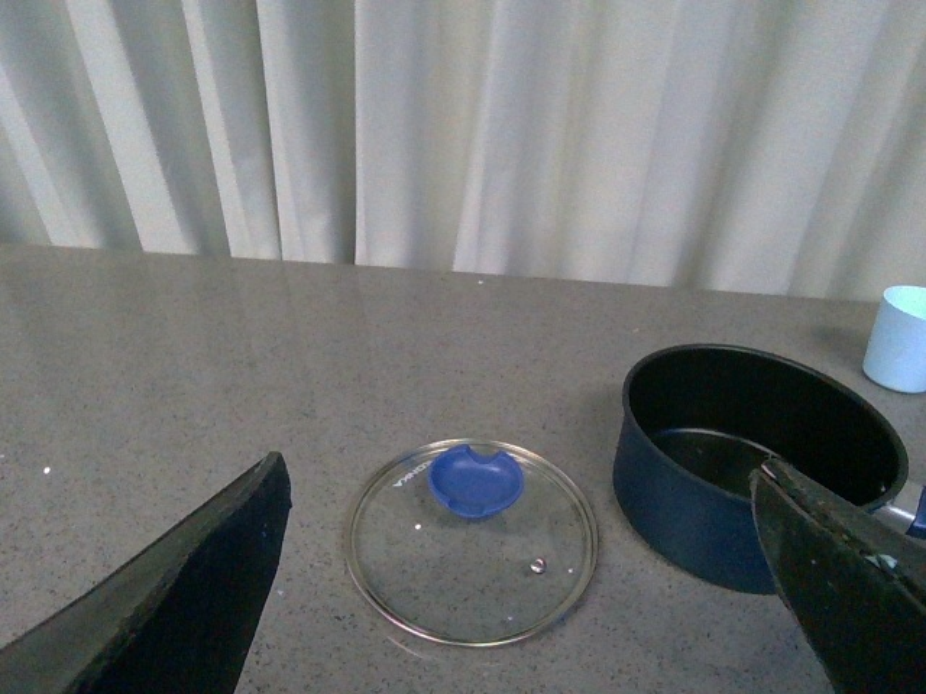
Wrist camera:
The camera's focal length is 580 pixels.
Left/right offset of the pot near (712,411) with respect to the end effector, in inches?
The sideways correction needed to align the end effector with the pot near (712,411) is 8 in right.

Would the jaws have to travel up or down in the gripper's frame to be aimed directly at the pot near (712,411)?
In the tool frame, pointing straight at the pot near (712,411) requires the gripper to move down.

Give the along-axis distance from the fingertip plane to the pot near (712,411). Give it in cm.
The remaining forward travel before the fingers are even with the pot near (712,411) is 30 cm.

